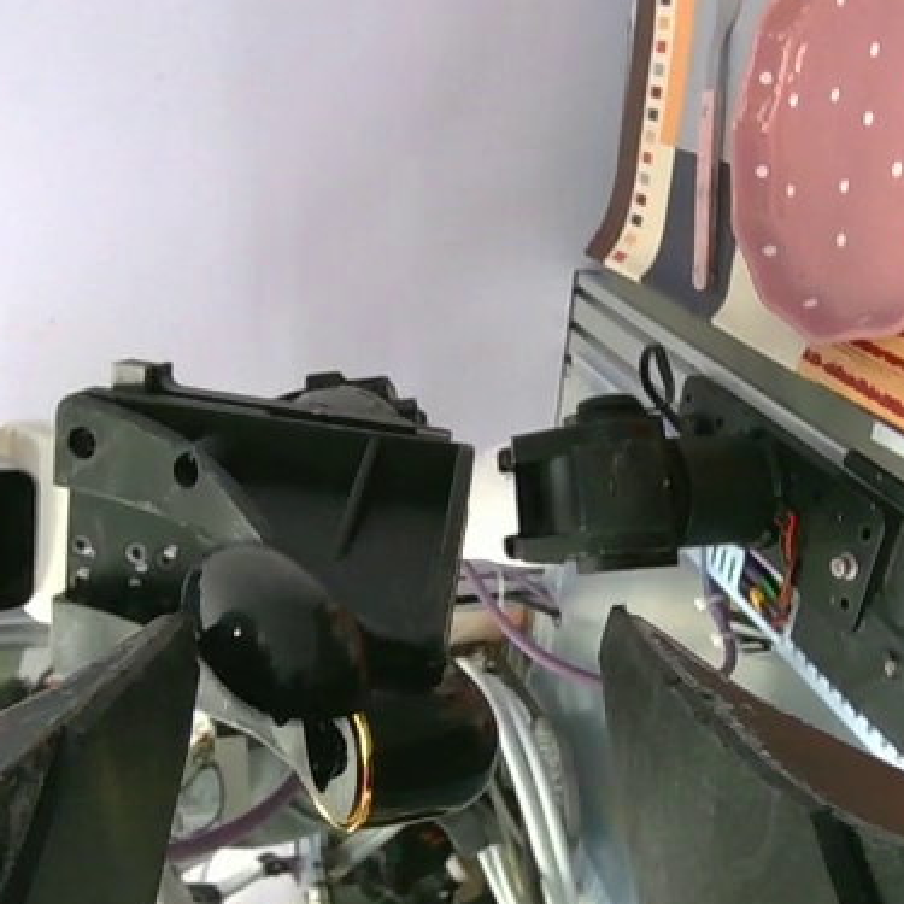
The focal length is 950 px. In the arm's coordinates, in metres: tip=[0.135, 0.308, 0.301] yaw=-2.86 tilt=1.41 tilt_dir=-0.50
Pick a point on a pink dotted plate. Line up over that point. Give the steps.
Pink dotted plate: at (893, 124)
Spot straight below the gripper: (400, 632)
Offset right in the image ≈ -0.226 m (measured parallel to the ground, though from here the point appears right of the landing spot)
Offset up in the image ≈ 0.161 m
Image right, in the arm's axes = (cos(yaw), sin(yaw)) = (cos(-2.86), sin(-2.86)) = (-0.961, -0.278)
Image up, in the arm's axes = (-sin(yaw), cos(yaw)) = (0.278, -0.961)
Move = offset right * image right + offset up * image up = -0.226 * (-0.961, -0.278) + 0.161 * (0.278, -0.961) = (0.262, -0.092) m
Goal = tip + move = (0.135, 0.308) + (0.262, -0.092) = (0.397, 0.216) m
Length of the move = sqrt(0.262^2 + (-0.092)^2) = 0.278 m
Lined up before moving (within 0.02 m)? 0.278 >= 0.02, so no
